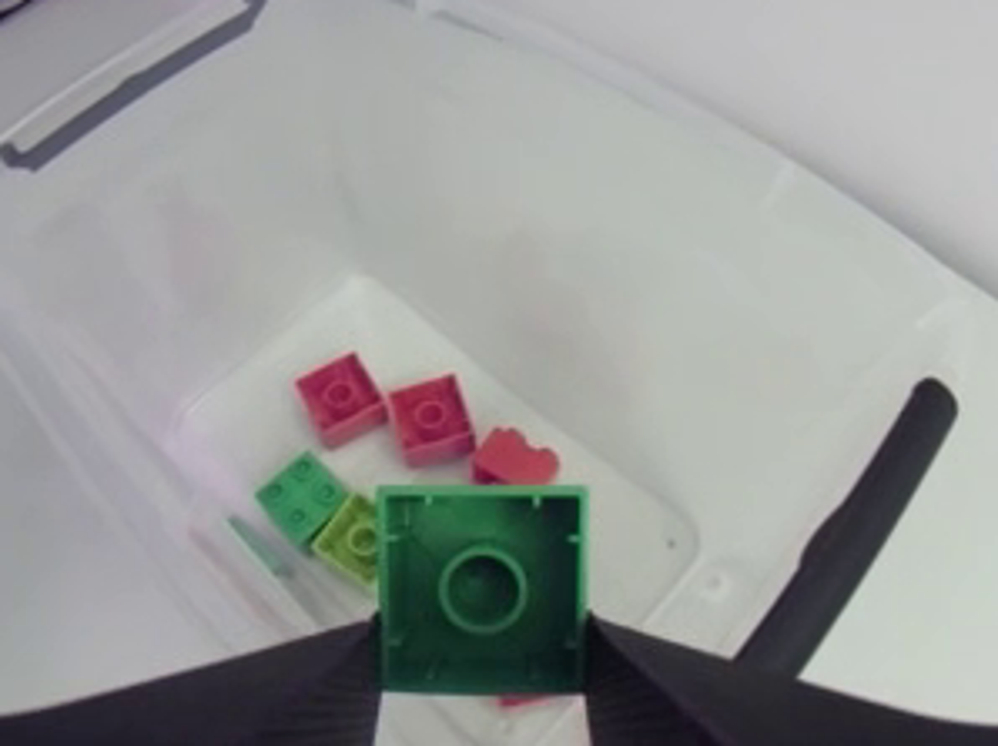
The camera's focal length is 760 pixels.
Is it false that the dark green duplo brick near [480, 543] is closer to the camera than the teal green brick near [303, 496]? no
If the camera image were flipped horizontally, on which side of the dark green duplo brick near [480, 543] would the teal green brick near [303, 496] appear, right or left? right
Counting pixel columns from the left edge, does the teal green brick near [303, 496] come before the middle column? yes
